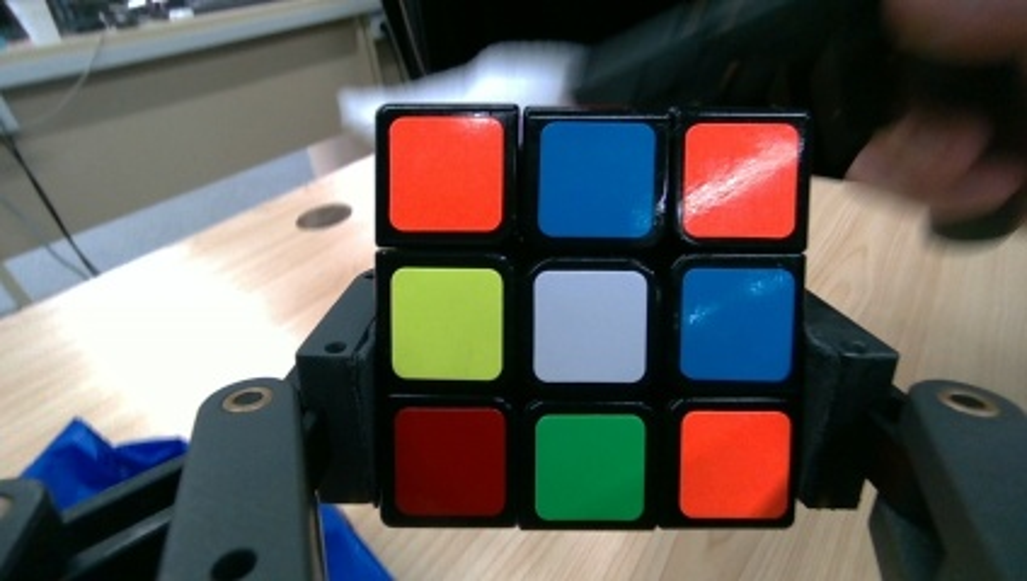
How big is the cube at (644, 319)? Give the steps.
Real size ≈ 5.8 cm
Edges: (378, 314), (800, 322)
Apparent size = √((800 - 378)² + (322 - 314)²) = 422 px
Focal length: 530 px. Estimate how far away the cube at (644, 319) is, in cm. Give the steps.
Depth = focal length · real size / apparent size = 530 · 5.8 / 422 = 7.3 cm
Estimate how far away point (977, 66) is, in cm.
13.6
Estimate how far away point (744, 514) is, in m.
0.07
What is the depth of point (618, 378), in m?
0.07
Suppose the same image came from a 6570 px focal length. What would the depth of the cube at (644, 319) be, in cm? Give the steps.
Depth = focal length · real size / apparent size = 6570 · 5.8 / 422 = 90.3 cm
